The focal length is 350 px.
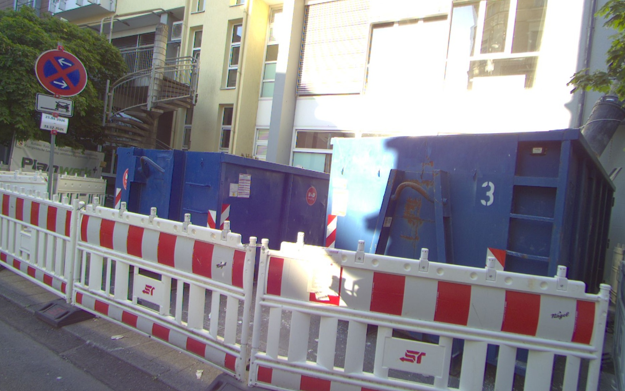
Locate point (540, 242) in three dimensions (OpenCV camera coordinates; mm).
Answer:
(1894, 378, 2975)

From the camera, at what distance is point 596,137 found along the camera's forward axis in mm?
6612

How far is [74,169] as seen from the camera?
10.6 meters

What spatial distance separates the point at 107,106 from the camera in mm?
10143

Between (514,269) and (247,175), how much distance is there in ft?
10.1

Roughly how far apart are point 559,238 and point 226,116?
13.4 m

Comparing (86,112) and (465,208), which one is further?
(86,112)

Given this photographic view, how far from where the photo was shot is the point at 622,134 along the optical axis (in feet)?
23.9

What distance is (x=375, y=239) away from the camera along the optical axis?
3815mm

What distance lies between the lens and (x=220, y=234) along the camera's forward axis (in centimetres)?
427

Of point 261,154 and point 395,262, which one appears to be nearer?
point 395,262

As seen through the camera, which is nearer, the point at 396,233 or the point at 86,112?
the point at 396,233

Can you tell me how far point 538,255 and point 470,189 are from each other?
0.74 meters

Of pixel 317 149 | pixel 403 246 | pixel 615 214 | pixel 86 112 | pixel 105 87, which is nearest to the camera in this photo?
pixel 403 246

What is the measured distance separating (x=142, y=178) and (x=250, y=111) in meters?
7.93

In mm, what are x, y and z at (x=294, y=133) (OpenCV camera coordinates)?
(-619, -1993, 11960)

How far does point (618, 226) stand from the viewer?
23.7 ft

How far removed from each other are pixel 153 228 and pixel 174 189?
0.82 m

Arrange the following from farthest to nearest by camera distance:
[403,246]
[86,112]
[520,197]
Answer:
[86,112], [403,246], [520,197]

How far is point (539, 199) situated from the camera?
3006 mm

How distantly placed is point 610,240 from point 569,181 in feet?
17.7

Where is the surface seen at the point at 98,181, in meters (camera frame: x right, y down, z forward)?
(-6.26, -0.39, 10.27)

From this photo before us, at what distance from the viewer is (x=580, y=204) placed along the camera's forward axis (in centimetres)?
343
